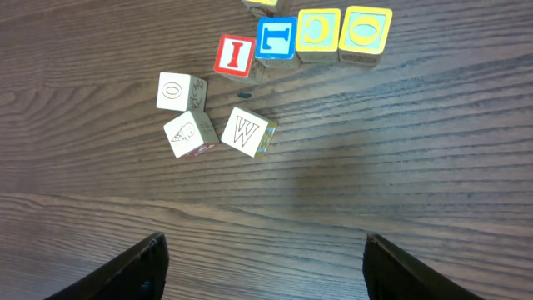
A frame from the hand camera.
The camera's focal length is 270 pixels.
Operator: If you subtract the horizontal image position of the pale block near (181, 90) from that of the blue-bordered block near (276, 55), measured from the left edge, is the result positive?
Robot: yes
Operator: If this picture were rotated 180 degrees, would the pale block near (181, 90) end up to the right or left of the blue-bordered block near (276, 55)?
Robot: right
